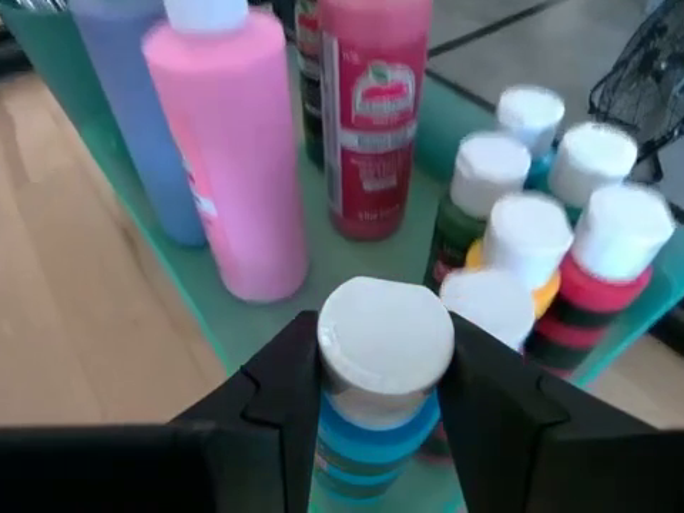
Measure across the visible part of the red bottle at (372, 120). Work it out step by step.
Actual size ≈ 4.7 cm
Edges: (322, 120), (418, 120)
Size in pixels = 418 − 322 = 96 px
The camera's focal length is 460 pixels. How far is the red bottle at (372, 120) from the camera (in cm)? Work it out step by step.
Distance from the camera = focal length × actual size ÷ size in pixels = 460 × 4.7 ÷ 96 = 22.5 cm
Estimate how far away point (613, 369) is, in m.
0.223
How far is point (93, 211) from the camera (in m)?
0.301
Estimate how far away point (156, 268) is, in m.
0.269
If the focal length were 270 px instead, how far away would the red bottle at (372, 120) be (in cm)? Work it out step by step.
Distance from the camera = focal length × actual size ÷ size in pixels = 270 × 4.7 ÷ 96 = 13.2 cm
